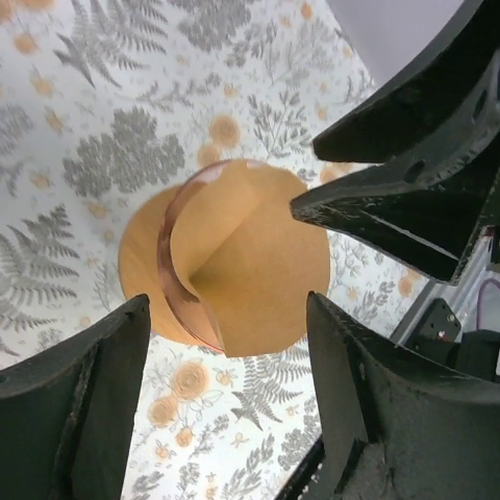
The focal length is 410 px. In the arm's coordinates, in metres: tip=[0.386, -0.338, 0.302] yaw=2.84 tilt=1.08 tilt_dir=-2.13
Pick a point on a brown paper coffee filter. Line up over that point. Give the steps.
Brown paper coffee filter: at (250, 260)
Spot straight below the gripper: (106, 311)
Offset right in the image ≈ 0.068 m
Offset up in the image ≈ 0.033 m
Image right, in the arm's axes = (cos(yaw), sin(yaw)) = (cos(2.84), sin(2.84)) = (-0.955, 0.297)
Image up, in the arm's axes = (-sin(yaw), cos(yaw)) = (-0.297, -0.955)
Move = offset right · image right + offset up · image up = 0.068 · (-0.955, 0.297) + 0.033 · (-0.297, -0.955) = (-0.075, -0.011) m
Target = tip + move = (0.386, -0.338) + (-0.075, -0.011) = (0.311, -0.349) m
Distance to move = √((-0.075)² + (-0.011)²) = 0.076 m
Lined up before the move (within 0.02 m)? 0.076 ≥ 0.02, so no
